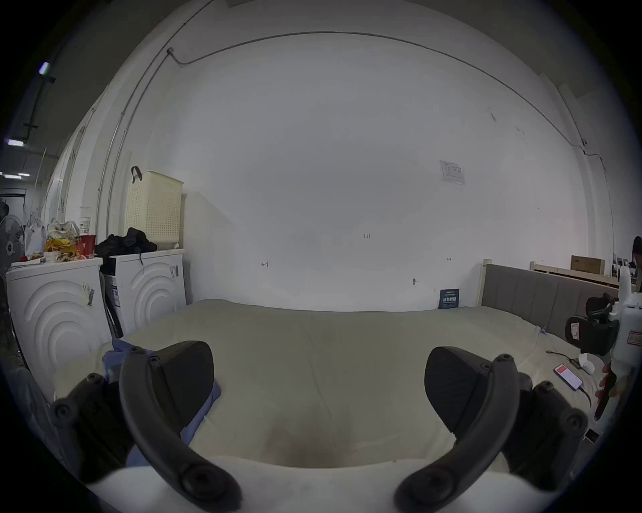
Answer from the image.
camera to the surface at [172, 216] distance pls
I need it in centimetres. 102.6 centimetres
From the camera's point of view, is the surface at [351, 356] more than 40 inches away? no
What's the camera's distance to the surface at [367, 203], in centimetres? 113.2 centimetres
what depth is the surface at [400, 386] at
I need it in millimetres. 435 millimetres
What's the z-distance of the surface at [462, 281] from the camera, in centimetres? 112.9 centimetres
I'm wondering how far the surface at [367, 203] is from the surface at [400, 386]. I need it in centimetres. 100.0 centimetres
